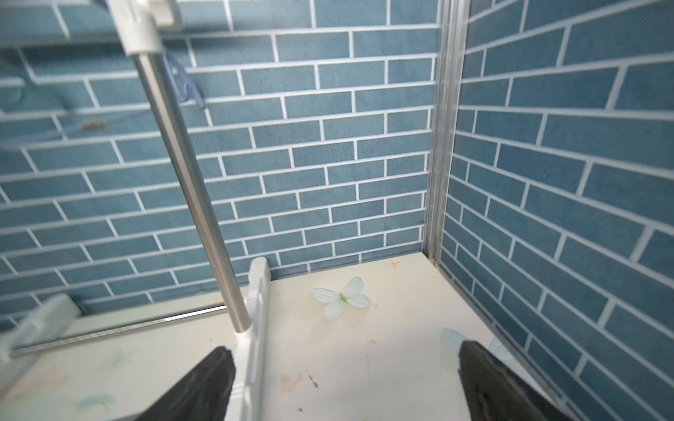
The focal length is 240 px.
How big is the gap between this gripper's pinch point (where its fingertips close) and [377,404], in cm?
26.2

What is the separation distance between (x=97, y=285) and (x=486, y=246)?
0.780 m

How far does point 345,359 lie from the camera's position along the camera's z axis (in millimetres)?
348

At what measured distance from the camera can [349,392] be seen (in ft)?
1.010

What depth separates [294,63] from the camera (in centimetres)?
38.8

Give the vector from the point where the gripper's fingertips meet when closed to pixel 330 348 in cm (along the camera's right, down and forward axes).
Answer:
(-1.5, 13.7, 27.0)

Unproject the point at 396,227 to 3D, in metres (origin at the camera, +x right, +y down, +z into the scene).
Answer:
(0.129, 0.020, 0.543)

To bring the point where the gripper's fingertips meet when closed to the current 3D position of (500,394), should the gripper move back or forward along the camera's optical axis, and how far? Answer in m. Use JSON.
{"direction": "back", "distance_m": 0.027}

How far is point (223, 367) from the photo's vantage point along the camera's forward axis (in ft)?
0.301

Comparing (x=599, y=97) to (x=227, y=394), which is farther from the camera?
(x=599, y=97)

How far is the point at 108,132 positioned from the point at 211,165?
0.157 meters

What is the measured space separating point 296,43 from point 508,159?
38.2 cm

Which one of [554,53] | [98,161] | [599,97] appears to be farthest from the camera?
[98,161]

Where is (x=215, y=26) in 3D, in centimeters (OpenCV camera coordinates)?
(-18.9, -27.0, 35.7)

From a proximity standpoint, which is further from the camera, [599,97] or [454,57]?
[454,57]

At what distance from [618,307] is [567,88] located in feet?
0.792

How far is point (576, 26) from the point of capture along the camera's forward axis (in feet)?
0.876

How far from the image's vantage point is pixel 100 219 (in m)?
0.435

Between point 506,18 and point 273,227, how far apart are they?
0.506 m

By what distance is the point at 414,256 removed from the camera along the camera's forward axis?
1.805 ft

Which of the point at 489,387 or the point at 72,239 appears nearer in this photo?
the point at 489,387

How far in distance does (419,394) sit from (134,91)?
584mm

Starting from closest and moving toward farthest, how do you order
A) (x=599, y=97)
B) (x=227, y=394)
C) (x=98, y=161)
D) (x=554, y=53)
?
1. (x=227, y=394)
2. (x=599, y=97)
3. (x=554, y=53)
4. (x=98, y=161)

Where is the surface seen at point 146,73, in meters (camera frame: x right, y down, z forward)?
(-0.156, -0.108, 0.189)

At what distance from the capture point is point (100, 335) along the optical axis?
0.404 meters

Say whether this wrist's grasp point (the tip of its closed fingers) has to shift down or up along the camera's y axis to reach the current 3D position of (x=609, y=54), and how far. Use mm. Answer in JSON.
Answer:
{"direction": "up", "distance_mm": 207}

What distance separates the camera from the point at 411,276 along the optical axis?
49.0 cm
